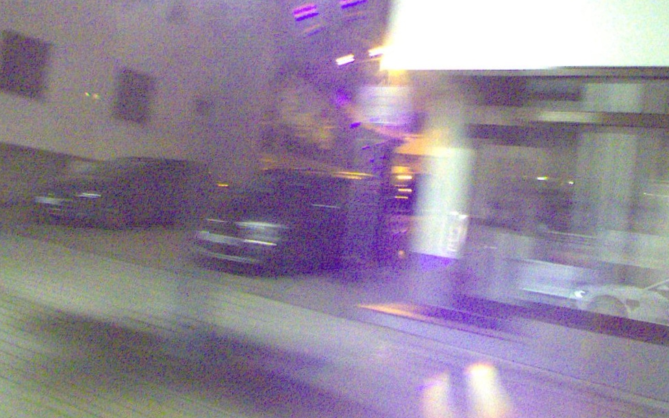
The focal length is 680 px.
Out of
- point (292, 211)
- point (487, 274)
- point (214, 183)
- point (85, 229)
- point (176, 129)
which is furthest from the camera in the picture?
point (176, 129)

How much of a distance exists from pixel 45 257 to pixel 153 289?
245 centimetres

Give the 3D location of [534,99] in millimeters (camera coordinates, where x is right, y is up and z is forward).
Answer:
(2463, 1292, 8123)

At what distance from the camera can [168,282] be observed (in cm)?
918

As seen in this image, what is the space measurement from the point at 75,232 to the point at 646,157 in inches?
406

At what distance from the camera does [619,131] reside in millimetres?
6319

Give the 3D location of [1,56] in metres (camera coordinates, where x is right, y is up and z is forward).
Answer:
(-7.22, 3.20, 15.34)

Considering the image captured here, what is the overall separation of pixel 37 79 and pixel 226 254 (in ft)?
29.1

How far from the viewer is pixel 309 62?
4032cm

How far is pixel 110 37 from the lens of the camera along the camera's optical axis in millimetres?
17501

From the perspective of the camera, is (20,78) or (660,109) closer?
(660,109)

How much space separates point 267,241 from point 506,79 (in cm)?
405

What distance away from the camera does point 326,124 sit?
96.5 feet

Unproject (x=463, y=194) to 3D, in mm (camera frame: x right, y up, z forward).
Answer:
(1716, 184, 8844)

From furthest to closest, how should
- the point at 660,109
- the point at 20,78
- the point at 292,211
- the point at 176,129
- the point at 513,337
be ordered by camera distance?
the point at 176,129, the point at 20,78, the point at 292,211, the point at 660,109, the point at 513,337

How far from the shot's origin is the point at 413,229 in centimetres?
1903

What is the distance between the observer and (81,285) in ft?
27.3

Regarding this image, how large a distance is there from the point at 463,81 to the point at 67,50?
1150 cm

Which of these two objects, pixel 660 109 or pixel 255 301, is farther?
pixel 255 301

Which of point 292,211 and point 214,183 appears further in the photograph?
point 292,211

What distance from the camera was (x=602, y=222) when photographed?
6.32 meters

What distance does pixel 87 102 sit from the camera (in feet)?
56.3

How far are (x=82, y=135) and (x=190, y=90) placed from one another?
3.68 metres
